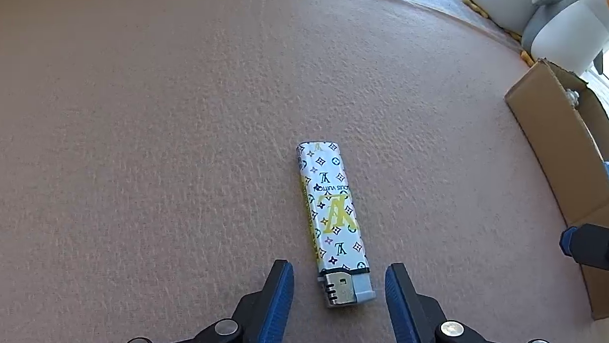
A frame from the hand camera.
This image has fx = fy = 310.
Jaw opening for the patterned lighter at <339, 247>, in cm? 2.2 cm
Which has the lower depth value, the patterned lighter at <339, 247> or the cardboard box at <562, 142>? the patterned lighter
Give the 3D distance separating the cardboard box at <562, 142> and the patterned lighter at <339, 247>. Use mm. 234 mm
